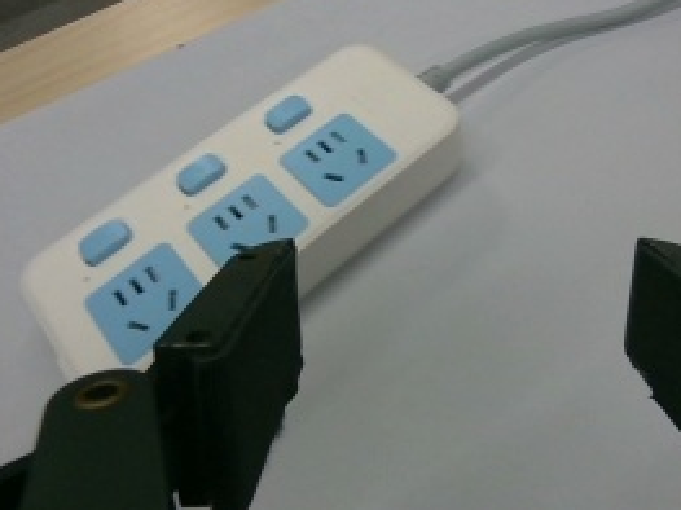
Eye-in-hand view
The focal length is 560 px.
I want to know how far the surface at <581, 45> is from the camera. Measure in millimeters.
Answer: ~261 millimeters
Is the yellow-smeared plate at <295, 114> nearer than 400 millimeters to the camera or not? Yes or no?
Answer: not found
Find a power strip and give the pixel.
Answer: <247, 205>
